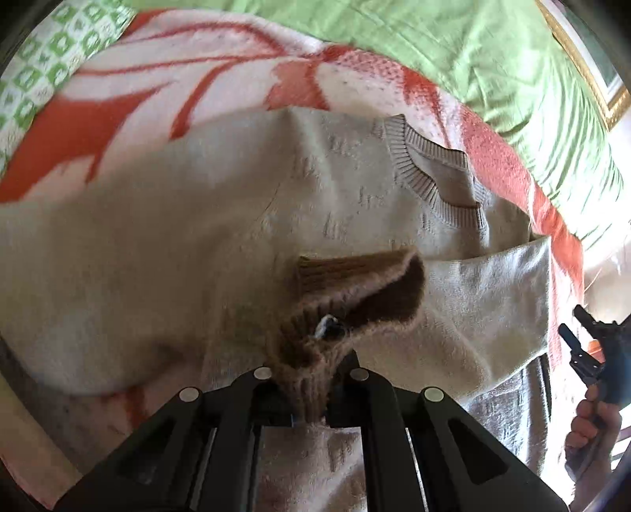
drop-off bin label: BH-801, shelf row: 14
**Depth to the surface at (380,91), please.**
around 24.7 cm

**Estimate how far from the lens the beige sweater seen at (197,244) is.**
around 13.9 cm

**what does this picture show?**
a black gripper pinching a brown knit piece over a beige sweater laid out on a red and white blanket.

**Would the surface at (505,169) be more than 60 cm from the camera in this shot?**
no

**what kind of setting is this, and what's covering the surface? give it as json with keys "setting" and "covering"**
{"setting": "looks like a bed", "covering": "red and white patterned blanket"}

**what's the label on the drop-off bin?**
it's BH-801

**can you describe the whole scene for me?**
a beige sweater is spread out on a red and white patterned blanket, with a black gripper holding a bunched-up brown knit part in the middle. there's green fabric along the top and a green and white patterned piece in the upper left corner. on the right, a hand is holding another black gripper-like device.

